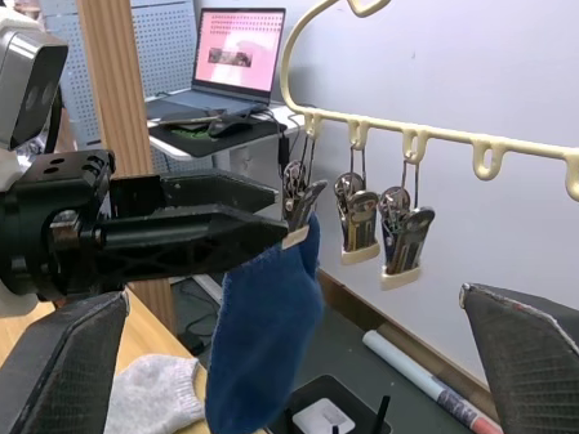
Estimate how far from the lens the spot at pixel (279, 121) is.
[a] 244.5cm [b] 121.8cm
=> [b]
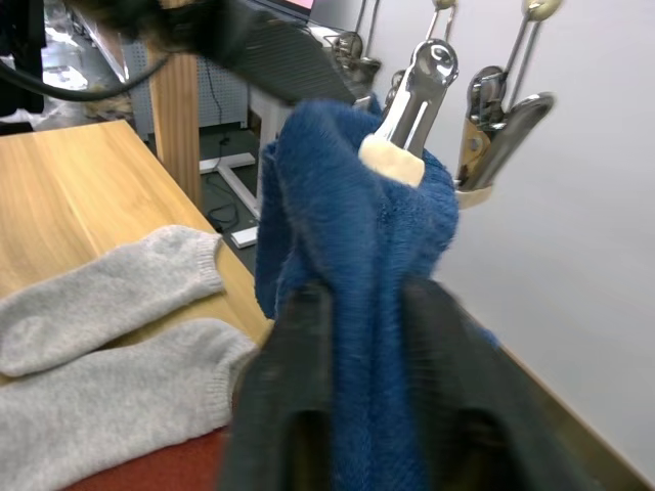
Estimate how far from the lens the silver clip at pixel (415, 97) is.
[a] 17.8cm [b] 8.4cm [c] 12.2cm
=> [c]
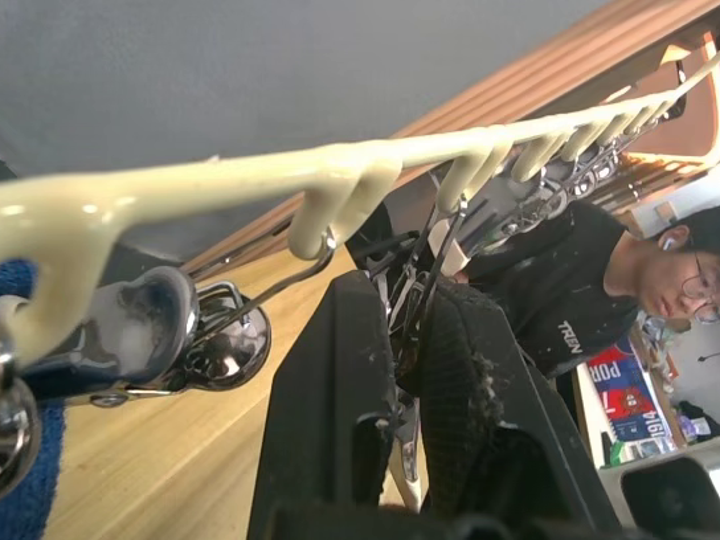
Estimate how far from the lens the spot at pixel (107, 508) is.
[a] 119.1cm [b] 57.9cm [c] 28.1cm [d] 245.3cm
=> [c]
